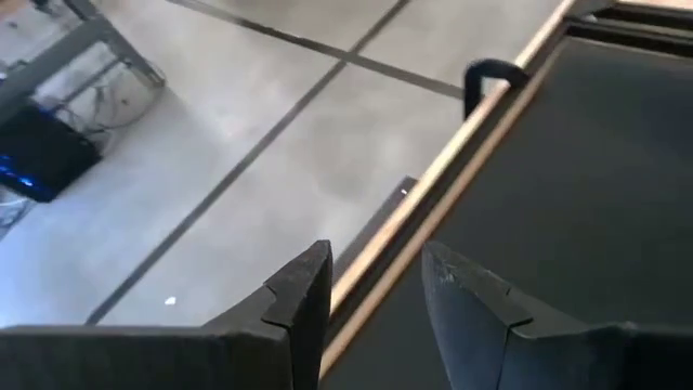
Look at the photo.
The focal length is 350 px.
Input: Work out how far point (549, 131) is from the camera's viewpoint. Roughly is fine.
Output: 50 cm
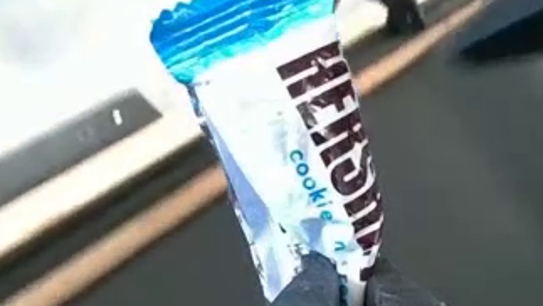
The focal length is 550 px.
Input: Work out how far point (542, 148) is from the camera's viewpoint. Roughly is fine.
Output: 43 cm
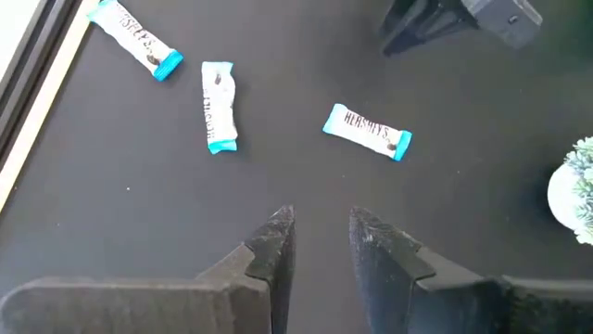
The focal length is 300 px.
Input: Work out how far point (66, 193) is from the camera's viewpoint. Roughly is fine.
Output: 30 cm
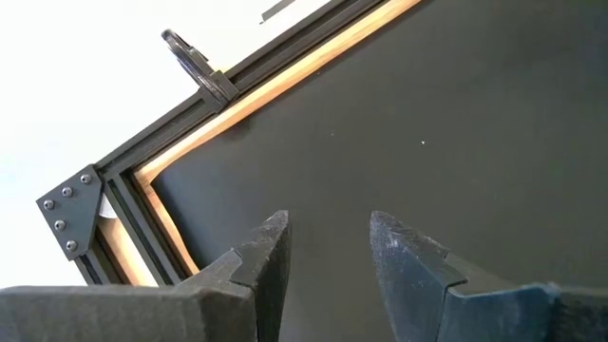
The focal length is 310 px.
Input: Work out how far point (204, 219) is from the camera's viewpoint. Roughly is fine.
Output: 26 cm
